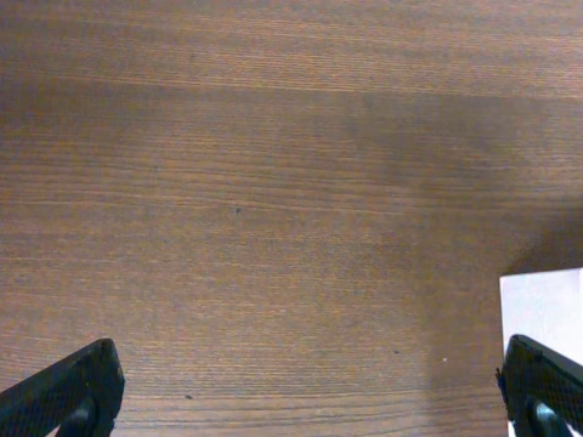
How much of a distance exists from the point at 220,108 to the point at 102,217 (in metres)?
0.129

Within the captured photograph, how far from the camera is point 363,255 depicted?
0.999ft

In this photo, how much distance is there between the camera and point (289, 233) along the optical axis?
12.23 inches

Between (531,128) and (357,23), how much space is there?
6.94 inches

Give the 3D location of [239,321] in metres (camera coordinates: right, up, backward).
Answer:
(-0.038, -0.077, -0.298)

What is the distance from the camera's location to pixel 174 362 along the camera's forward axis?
294 millimetres

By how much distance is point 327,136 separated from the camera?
1.071 feet

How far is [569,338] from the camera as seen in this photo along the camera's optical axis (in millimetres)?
213

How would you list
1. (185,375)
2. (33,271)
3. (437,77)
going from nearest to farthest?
1. (185,375)
2. (33,271)
3. (437,77)

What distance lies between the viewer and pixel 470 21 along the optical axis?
0.345m

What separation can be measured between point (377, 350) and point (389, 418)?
0.157ft

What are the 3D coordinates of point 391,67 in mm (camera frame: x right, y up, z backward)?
(87, 132, -338)

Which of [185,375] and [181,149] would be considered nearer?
[185,375]

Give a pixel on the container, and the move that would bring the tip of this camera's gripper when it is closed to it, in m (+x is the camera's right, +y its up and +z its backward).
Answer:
(541, 316), offset (0.154, -0.028, -0.144)

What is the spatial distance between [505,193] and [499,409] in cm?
16.5

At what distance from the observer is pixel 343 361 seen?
11.37 inches

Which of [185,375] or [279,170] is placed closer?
[185,375]

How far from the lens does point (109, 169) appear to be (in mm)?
328
